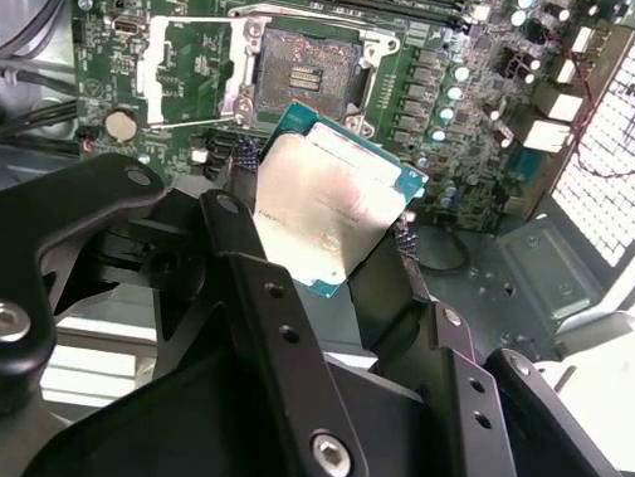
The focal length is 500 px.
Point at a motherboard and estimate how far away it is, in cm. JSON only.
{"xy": [428, 47], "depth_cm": 29.7}
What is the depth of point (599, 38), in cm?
27.7
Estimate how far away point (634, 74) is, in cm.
25.5
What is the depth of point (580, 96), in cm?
28.6
